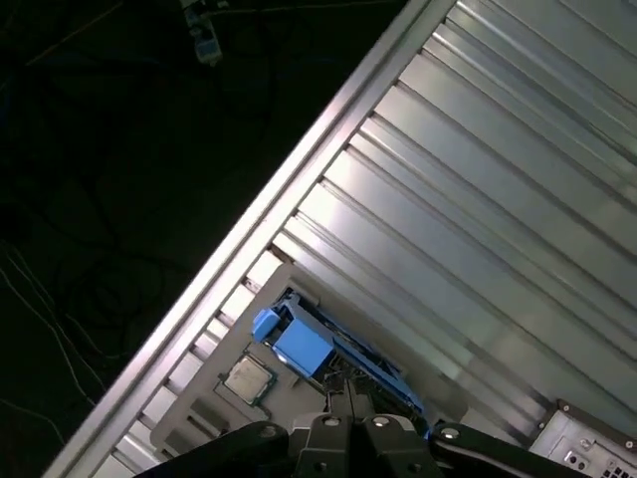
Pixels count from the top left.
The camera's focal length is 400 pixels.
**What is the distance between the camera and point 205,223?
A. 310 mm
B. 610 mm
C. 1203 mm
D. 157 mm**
C

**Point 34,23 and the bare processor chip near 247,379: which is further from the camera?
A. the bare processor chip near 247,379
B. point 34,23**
B

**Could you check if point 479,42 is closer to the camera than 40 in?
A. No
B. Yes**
B

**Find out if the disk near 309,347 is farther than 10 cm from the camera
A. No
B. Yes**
B

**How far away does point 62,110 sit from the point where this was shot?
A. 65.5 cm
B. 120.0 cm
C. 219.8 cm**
B

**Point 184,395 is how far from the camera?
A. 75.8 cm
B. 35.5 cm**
B

